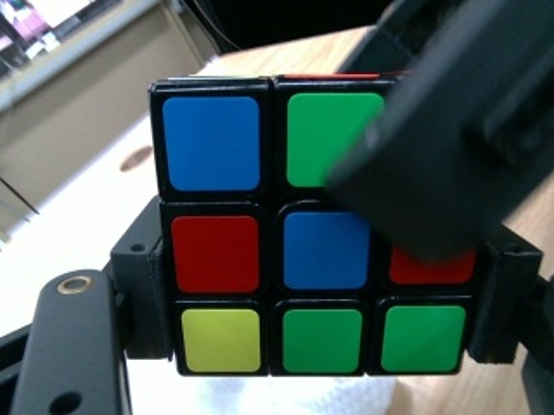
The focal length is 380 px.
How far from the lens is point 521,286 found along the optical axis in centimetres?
7.0

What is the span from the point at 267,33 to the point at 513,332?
135.3 cm

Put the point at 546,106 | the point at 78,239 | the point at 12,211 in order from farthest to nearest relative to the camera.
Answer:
the point at 12,211 → the point at 78,239 → the point at 546,106

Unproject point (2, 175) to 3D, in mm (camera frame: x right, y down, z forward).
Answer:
(-990, -116, 1318)

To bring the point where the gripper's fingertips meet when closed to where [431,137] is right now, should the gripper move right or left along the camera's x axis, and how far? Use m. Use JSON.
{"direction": "right", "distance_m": 0.020}

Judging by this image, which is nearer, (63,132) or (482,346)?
(482,346)

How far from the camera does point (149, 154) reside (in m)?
0.442

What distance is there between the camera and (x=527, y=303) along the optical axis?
0.228 feet

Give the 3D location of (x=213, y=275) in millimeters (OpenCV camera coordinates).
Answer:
(-13, 14, 74)

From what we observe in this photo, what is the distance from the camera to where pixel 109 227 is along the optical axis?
0.352m

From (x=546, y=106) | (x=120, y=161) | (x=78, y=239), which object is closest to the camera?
(x=546, y=106)

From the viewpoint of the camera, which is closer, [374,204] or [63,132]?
[374,204]

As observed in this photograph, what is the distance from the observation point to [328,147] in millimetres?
66

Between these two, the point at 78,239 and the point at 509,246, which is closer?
the point at 509,246

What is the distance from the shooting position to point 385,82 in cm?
6.4

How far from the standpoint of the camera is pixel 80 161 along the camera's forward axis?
4.942ft

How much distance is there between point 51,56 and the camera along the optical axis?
1.367 meters

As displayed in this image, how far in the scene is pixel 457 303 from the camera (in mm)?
74

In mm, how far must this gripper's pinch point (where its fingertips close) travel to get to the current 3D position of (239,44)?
1382

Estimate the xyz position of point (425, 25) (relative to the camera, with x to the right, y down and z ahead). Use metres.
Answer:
(0.043, -0.053, 0.109)

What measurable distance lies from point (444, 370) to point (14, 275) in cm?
41.3

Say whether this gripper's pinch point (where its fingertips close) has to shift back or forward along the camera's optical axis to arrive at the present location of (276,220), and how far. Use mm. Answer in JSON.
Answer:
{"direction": "back", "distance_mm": 42}

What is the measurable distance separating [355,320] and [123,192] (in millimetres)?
370

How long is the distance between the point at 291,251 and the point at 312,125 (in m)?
0.024

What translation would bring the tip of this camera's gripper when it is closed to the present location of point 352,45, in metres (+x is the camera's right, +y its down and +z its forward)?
(0.076, -0.180, 0.303)

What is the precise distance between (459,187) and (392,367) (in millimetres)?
39

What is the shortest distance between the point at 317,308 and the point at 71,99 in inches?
65.27
